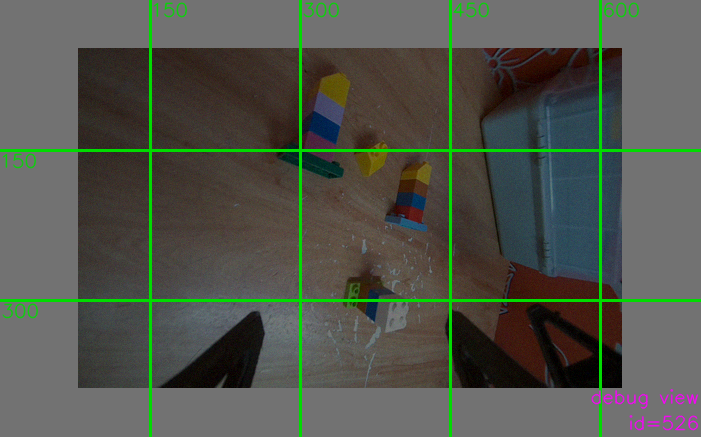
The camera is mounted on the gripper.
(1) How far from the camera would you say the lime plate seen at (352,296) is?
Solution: The depth is 255 mm.
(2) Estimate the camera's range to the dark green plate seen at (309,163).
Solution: Estimated at 186 mm.
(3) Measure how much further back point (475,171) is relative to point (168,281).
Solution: Roughly 292 mm farther from the camera.
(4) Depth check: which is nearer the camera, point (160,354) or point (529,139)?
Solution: Looks like point (160,354).
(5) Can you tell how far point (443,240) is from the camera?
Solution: The depth is 391 mm.
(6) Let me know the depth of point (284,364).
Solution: 219 mm, roughly.
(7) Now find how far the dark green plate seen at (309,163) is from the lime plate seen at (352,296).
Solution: They're about 170 mm apart.
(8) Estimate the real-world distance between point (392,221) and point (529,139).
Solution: Roughly 330 mm in a straight line.
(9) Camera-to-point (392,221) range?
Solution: Point (392,221) sits about 280 mm away.
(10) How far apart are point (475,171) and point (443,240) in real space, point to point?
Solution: I get 187 mm.
